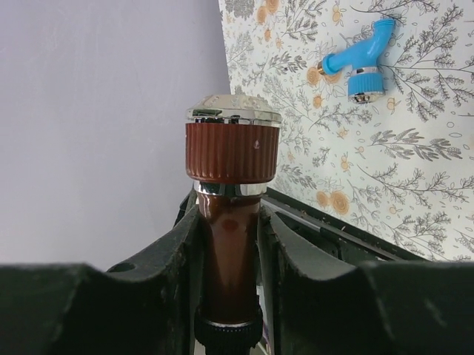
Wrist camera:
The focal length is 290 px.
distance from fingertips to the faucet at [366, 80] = 0.26 metres
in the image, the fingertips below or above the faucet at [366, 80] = below
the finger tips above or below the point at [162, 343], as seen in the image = above
